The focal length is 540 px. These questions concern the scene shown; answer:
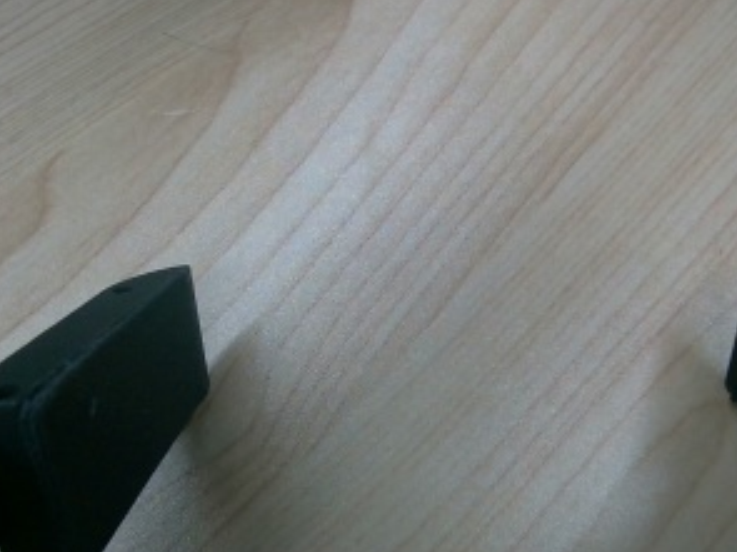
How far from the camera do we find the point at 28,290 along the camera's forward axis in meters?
0.081

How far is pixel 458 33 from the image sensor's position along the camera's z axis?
95 mm

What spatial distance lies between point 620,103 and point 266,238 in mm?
62

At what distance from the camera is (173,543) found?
65 mm

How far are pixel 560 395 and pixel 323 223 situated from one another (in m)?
0.041

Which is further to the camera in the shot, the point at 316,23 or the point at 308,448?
the point at 316,23

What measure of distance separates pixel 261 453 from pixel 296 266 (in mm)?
26

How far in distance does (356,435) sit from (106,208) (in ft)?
0.168

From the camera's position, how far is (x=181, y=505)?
67 mm

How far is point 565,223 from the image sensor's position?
7.9 centimetres

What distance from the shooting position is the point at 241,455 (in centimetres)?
6.9

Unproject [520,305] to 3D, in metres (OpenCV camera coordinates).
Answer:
(0.021, 0.004, 0.074)

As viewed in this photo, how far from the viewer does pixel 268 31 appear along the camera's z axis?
0.323 ft

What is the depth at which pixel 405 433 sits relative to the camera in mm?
68

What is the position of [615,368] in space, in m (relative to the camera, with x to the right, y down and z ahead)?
(0.033, 0.012, 0.069)

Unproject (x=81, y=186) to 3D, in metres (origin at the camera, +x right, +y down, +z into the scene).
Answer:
(-0.044, -0.014, 0.087)

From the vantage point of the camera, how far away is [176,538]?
0.065 m

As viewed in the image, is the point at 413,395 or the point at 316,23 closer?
the point at 413,395

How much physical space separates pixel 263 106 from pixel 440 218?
36mm
